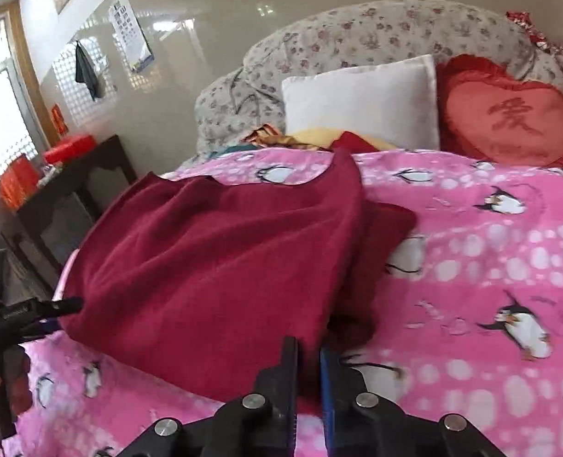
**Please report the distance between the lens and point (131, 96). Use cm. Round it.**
Approx. 136 cm

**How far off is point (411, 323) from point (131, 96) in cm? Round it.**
Approx. 176 cm

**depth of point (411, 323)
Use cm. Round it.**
Approx. 16 cm

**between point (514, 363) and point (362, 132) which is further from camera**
Point (362, 132)

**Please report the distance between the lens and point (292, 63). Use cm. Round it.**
Approx. 74 cm

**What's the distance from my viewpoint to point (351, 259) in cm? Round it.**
Approx. 18 cm

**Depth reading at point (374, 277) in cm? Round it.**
Approx. 18 cm

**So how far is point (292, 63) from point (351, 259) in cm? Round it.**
Approx. 76 cm

